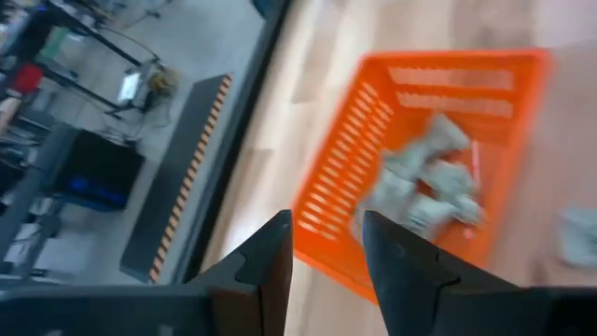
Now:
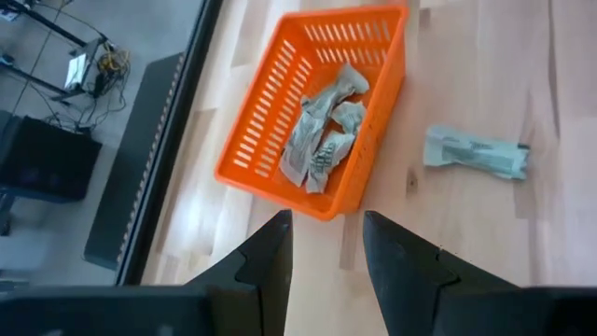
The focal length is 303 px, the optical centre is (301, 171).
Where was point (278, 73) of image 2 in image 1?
[355, 120]
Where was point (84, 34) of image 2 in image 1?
[139, 54]
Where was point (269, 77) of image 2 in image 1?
[344, 124]
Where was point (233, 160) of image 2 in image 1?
[299, 222]
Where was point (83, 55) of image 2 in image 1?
[137, 74]
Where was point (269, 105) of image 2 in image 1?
[342, 158]
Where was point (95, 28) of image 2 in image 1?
[150, 50]
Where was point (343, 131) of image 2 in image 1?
[434, 196]
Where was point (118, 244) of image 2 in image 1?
[152, 258]
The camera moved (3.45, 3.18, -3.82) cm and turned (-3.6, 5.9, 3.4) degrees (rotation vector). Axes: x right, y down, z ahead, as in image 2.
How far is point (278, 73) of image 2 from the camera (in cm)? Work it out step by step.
Same point in image 1: (355, 120)
Lens distortion: small
Without the rotation = (355, 120) rotated by (3.6, -5.9, -3.4) degrees = (320, 99)
Parallax in x = 320 - 278 = 42 px
Pixels from centre = 320 - 301 = 19 px
Depth = (focal length × move right - pixels from centre × move ahead) / parallax = (303 × 3.45 - 19 × (-3.82)) / 42 = (1045.35 - (-72.58)) / 42 = 1117.93 / 42 = 26.6 cm
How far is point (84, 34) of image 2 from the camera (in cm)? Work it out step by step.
Same point in image 1: (139, 54)
Lens distortion: small
Without the rotation = (139, 54) rotated by (3.6, -5.9, -3.4) degrees = (83, 35)
Parallax in x = 83 - 84 = -1 px, too small to triangulate
Depth ≈ 297.9 cm
